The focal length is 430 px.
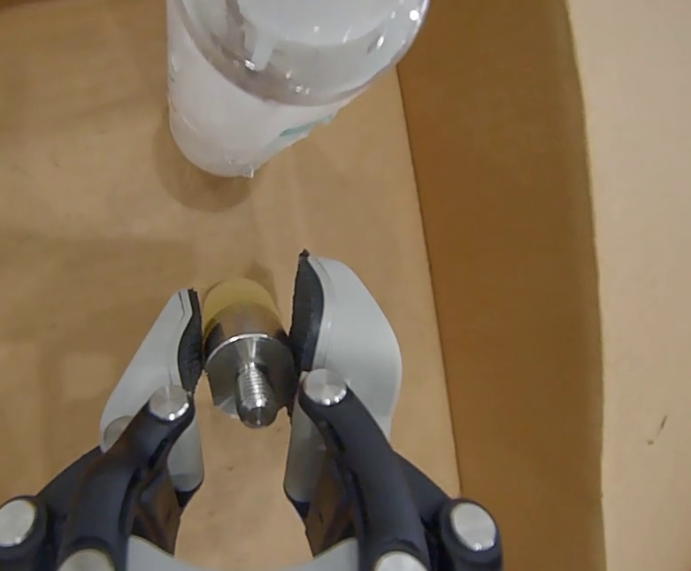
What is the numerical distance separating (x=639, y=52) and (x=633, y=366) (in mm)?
100

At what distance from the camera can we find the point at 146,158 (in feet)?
0.45

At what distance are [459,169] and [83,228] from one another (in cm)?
13.1

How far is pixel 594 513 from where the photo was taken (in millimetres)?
143

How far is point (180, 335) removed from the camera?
0.334 ft

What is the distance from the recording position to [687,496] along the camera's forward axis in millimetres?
210

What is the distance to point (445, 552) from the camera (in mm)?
71

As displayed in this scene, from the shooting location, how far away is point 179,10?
6.0 cm

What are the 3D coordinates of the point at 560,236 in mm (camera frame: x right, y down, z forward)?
(59, -13, 130)

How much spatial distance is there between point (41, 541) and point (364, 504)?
0.174ft

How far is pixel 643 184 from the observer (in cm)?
15.0

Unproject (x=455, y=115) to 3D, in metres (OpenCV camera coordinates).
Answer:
(0.035, -0.056, 0.149)

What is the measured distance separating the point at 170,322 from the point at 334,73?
7.3 centimetres

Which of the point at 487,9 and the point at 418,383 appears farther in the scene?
the point at 418,383

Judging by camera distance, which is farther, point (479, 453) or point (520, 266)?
point (479, 453)

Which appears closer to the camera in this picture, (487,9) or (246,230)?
(487,9)

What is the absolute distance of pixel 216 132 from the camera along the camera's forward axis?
0.10 meters
